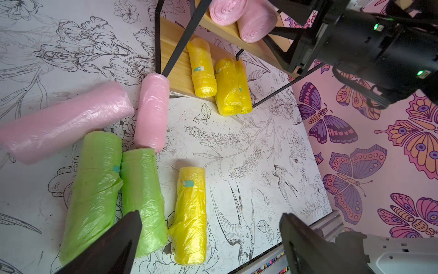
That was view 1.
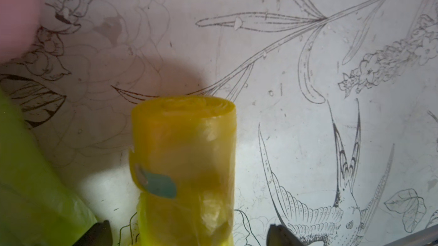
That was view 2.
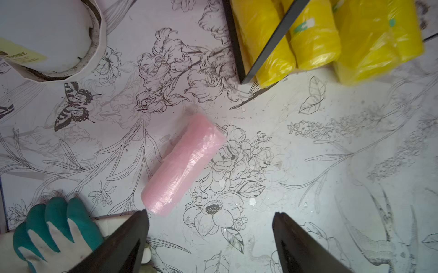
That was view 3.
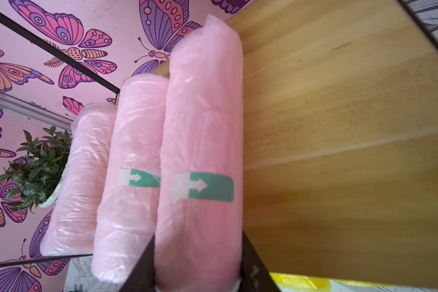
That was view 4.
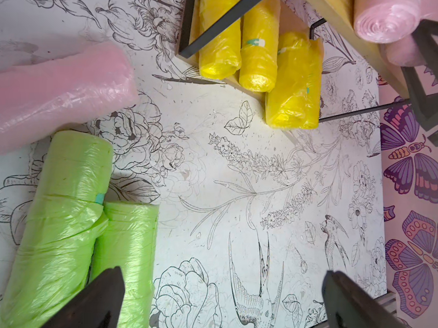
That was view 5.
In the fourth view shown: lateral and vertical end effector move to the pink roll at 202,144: Right 1 mm, then up 48 mm
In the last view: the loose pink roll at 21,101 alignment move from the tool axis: Left 149 mm, then up 43 mm
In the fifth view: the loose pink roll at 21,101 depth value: 169 mm
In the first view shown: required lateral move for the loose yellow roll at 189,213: Left
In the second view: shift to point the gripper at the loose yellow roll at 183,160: Left 3 mm, then up 35 mm
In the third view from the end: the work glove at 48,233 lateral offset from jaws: Left 232 mm
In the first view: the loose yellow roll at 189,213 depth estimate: 250 mm
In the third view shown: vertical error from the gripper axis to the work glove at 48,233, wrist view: Down 128 mm
